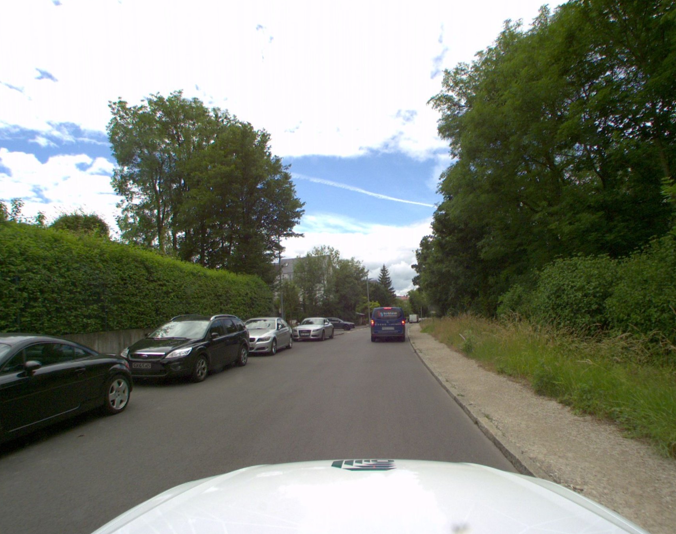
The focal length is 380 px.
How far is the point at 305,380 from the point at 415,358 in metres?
5.18

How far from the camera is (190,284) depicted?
51.2ft

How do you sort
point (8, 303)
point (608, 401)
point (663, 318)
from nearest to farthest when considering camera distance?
point (608, 401)
point (663, 318)
point (8, 303)

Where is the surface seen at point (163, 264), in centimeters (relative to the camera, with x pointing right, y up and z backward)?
(-633, 4, -1444)

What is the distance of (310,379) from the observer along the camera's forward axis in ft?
29.2

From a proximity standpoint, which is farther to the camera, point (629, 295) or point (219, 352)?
point (219, 352)

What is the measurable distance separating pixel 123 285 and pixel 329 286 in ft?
128

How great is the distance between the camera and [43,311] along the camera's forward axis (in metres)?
8.79

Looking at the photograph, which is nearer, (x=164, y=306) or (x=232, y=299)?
(x=164, y=306)

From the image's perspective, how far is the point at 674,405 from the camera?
3572 millimetres

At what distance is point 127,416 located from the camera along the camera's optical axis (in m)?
5.83

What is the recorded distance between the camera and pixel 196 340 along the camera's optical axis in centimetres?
903

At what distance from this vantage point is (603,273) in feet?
27.1

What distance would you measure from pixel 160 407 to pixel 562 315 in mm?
8808

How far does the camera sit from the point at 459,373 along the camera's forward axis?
8.69 meters

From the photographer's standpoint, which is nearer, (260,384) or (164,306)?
(260,384)

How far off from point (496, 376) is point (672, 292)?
3.47 m

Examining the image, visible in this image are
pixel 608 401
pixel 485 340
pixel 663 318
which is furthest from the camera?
pixel 485 340

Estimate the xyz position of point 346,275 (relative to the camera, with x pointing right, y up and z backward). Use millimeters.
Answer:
(1280, -1322, -53965)

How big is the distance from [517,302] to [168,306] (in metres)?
12.6

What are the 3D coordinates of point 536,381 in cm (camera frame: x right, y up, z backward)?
(349, -198, -637)

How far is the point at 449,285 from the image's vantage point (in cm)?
3532

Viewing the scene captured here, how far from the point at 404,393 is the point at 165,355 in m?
5.15
